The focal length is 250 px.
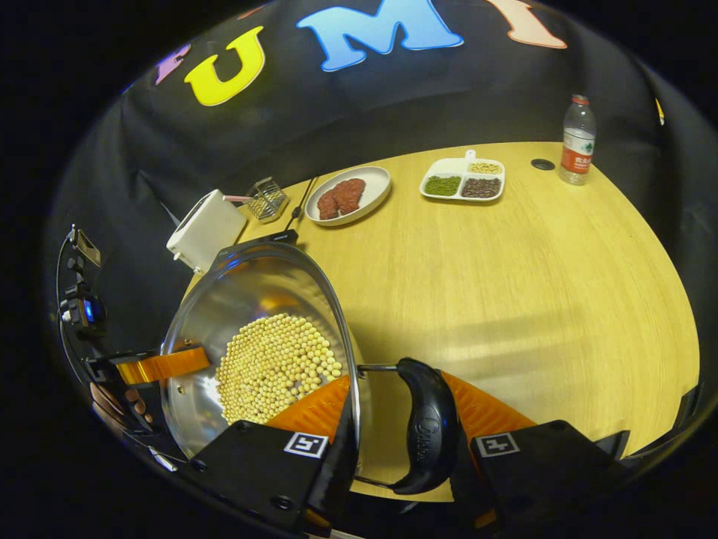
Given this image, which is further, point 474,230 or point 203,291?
point 474,230

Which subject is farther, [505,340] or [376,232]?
[376,232]

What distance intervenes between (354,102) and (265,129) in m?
0.29

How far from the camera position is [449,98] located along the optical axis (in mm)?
423

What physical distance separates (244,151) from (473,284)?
807 millimetres

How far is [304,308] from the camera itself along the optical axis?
0.21 meters

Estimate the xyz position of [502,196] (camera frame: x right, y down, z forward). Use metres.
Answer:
(0.249, -0.152, 0.354)

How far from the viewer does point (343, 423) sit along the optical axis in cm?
8.0

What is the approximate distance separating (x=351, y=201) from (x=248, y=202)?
0.30m

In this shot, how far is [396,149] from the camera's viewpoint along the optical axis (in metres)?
0.59

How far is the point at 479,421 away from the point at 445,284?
0.25m

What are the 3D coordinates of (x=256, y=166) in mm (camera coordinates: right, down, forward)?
(-363, -392, 702)

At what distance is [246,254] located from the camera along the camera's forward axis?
212mm

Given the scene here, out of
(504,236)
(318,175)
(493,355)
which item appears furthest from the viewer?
(318,175)

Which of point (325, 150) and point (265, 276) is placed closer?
point (265, 276)

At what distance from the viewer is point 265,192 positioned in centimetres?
63.9

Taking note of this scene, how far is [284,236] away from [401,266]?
23.6 cm

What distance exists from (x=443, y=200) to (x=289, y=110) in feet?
1.73

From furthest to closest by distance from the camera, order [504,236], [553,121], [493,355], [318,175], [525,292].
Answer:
[318,175] > [553,121] > [504,236] > [525,292] > [493,355]

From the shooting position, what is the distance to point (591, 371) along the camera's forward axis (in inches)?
5.57

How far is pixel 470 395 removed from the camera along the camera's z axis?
93mm

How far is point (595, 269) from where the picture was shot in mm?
202

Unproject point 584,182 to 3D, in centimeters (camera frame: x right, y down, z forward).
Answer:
(42.1, -20.2, 27.9)
